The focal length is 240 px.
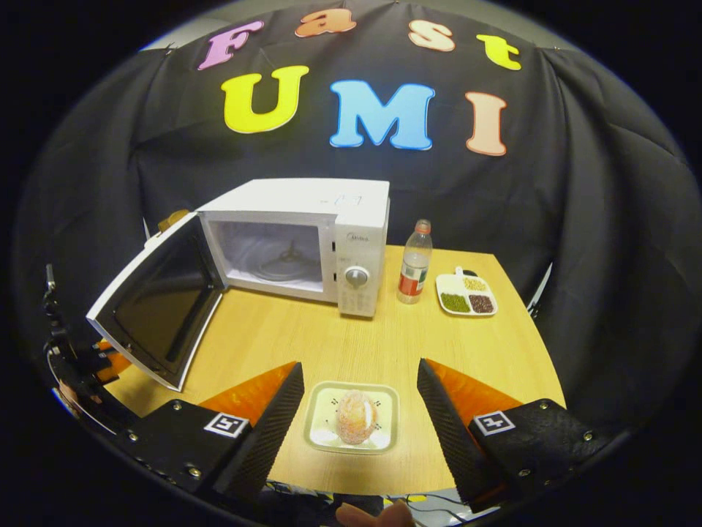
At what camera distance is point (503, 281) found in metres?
0.58

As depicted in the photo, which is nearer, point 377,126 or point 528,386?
point 528,386

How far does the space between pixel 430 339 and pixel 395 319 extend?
0.303ft

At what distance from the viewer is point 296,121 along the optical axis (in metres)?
0.61

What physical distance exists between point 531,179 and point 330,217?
777 mm

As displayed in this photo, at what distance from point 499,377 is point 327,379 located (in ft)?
1.06

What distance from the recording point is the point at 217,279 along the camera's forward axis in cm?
50.0

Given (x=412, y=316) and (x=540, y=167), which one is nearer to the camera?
(x=412, y=316)

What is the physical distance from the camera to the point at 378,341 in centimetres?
43.2

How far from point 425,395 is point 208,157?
3.091ft

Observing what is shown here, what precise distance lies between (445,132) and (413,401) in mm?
814

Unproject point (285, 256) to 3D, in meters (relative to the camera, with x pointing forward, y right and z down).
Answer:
(0.612, -0.176, -0.022)

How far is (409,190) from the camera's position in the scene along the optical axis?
0.71 meters

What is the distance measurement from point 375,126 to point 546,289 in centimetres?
88.1

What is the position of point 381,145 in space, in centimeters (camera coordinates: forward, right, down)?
(64.0, 9.1, -41.9)

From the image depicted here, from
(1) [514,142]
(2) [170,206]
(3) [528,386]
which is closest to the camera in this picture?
(3) [528,386]

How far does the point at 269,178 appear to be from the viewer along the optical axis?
718 millimetres

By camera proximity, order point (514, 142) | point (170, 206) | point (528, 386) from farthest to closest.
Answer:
point (170, 206), point (514, 142), point (528, 386)

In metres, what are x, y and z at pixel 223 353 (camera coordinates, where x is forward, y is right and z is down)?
(0.378, -0.253, 0.198)

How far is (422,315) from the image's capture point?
0.49 m

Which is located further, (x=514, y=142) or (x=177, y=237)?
(x=514, y=142)

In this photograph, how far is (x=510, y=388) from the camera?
0.989 ft

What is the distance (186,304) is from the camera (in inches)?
14.70
